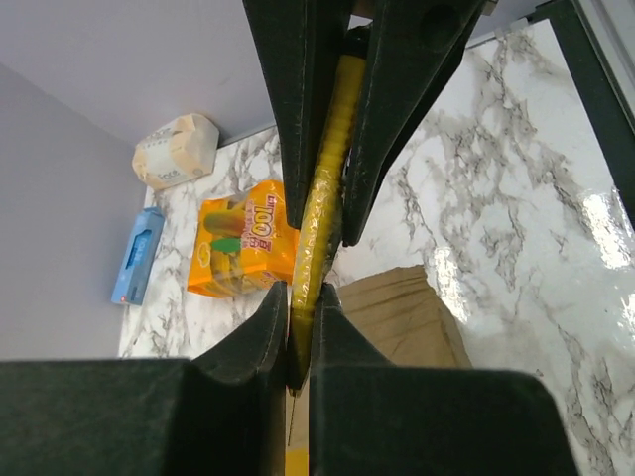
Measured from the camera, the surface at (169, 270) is 64.5 centimetres away.
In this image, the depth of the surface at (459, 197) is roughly 45.1 centimetres.
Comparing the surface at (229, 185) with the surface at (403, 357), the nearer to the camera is the surface at (403, 357).
